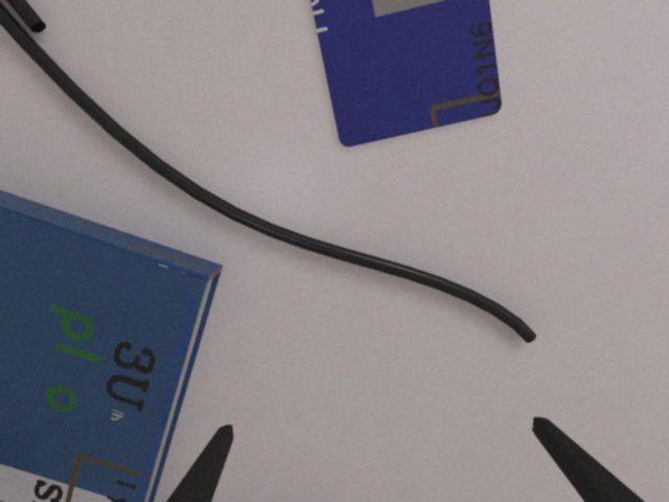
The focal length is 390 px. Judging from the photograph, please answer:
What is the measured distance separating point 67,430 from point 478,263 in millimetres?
159

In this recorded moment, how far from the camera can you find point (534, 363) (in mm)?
147

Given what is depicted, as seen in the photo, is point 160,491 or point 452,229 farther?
point 160,491

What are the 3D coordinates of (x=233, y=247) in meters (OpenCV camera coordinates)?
(-0.036, -0.001, 0.141)

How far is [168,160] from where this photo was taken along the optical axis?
5.32 inches

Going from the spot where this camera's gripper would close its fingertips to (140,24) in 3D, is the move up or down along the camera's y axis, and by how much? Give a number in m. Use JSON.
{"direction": "up", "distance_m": 0.112}

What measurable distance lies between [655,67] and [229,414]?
0.192 meters

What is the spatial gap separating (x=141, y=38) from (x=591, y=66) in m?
0.144

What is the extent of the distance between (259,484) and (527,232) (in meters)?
0.144

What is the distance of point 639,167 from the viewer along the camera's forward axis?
0.131m

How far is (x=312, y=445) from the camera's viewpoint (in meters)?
0.157

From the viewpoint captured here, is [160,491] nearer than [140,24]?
No

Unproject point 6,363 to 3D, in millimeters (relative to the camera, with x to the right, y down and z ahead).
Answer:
(-113, 39, 136)

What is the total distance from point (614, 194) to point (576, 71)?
0.043 meters

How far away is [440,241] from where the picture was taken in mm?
138

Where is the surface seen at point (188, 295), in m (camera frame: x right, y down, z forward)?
(-0.048, 0.015, 0.129)

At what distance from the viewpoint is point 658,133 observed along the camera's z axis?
0.423 feet

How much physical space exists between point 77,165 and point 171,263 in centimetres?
5.0

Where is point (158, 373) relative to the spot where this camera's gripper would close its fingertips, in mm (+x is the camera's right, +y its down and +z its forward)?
(-71, 3, 48)

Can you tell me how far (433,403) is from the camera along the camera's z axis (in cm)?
15.2

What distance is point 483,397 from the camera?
151 millimetres

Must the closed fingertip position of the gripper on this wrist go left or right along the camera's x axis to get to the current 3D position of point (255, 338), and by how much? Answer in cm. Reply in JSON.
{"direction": "left", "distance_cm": 4.1}

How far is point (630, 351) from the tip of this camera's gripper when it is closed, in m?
0.115

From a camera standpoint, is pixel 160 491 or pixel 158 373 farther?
pixel 160 491

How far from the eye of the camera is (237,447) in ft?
0.520
